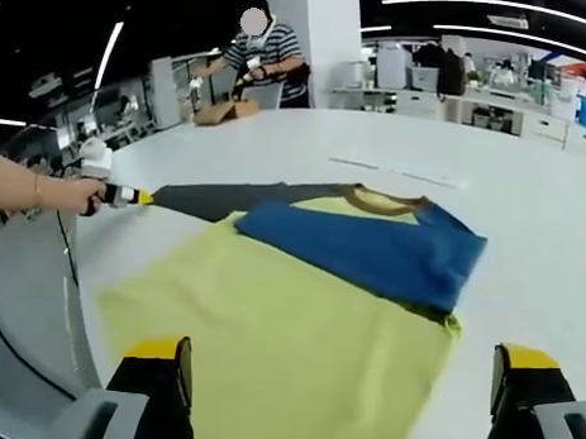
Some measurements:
A string stretched from the spot at pixel x=287, y=151 to the white table seen at x=554, y=208 would measure 63.2 cm.
The spot at pixel x=171, y=330 lies at a distance from the spot at pixel x=415, y=413 of about 23.4 cm.
The 3D distance between the spot at pixel x=517, y=181 and the spot at pixel x=452, y=90 comes to 197.8 cm.
The spot at pixel x=171, y=330 is at a depth of 24.2 cm.
Given the spot at pixel x=452, y=90 and the spot at pixel x=344, y=51, the farther one from the lens is the spot at pixel x=344, y=51.
The spot at pixel x=344, y=51 and the spot at pixel x=315, y=254 sit about 328.3 cm from each other.
